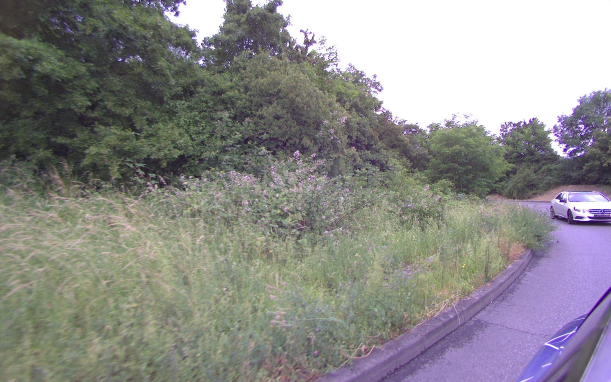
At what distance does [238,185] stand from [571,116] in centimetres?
4412

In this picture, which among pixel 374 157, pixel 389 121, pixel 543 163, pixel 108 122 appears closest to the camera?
pixel 108 122

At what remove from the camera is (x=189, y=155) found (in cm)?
935

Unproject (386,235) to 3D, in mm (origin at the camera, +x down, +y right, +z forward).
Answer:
(1006, 1876, 6944)

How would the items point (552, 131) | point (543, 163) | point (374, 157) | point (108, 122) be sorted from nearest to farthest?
point (108, 122) < point (374, 157) < point (543, 163) < point (552, 131)

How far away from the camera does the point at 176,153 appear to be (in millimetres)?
7895

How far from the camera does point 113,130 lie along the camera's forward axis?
26.6 feet

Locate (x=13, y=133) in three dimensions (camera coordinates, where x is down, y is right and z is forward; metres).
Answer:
(-1.27, -7.05, 7.73)

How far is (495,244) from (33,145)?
10750 millimetres

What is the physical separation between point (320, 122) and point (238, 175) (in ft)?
11.0

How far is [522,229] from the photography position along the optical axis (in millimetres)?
8092

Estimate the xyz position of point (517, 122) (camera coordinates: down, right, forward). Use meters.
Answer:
(-8.76, 30.42, 44.48)

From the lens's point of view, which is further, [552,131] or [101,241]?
[552,131]

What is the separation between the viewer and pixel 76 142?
7155 millimetres

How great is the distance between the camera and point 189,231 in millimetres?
5415

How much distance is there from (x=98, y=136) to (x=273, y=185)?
14.4ft

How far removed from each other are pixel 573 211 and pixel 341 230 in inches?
531

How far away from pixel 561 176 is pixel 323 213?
4151cm

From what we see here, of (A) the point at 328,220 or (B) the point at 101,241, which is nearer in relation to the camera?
(B) the point at 101,241

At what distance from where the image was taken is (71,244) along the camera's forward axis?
434 centimetres

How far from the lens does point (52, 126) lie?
26.1 ft

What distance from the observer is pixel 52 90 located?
7.12m

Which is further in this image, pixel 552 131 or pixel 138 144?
pixel 552 131
